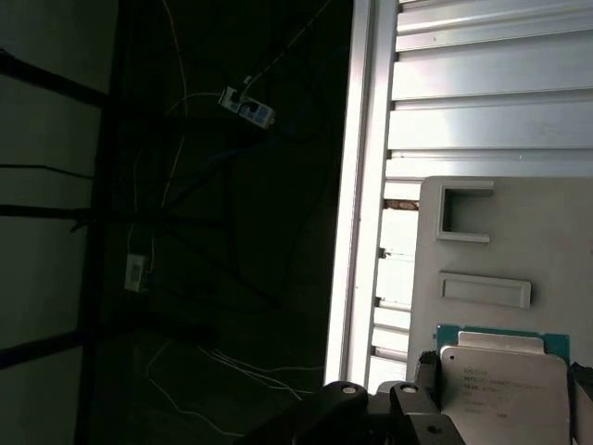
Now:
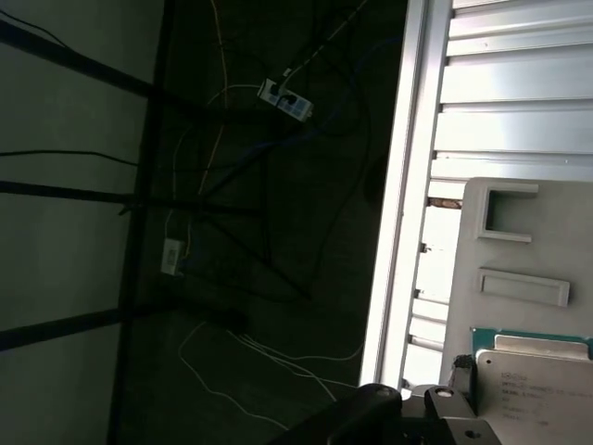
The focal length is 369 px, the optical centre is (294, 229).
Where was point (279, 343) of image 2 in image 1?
[250, 356]
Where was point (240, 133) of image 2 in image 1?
[202, 142]
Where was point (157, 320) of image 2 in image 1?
[121, 340]
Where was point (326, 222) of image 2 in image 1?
[293, 230]
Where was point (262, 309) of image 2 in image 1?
[232, 322]
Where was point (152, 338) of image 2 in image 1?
[117, 360]
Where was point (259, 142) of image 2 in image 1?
[222, 151]
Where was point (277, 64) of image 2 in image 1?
[237, 71]
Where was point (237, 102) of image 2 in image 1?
[198, 111]
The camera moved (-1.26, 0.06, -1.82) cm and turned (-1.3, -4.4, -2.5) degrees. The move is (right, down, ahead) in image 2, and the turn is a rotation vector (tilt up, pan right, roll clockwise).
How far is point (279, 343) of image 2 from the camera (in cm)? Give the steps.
Same point in image 1: (250, 356)
Lens distortion: small
With the camera's turn undone = (250, 356) rotated by (1.3, 4.4, 2.5) degrees = (274, 345)
Shift in x = 274 - 279 = -5 px, too small to triangulate
Depth by eye ≈ 100.6 cm
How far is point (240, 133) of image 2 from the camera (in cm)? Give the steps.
Same point in image 1: (202, 142)
Lens distortion: small
With the camera's turn undone = (202, 142) rotated by (1.3, 4.4, 2.5) degrees = (235, 131)
Shift in x = 235 - 240 = -5 px, too small to triangulate
Depth by eye ≈ 110.5 cm
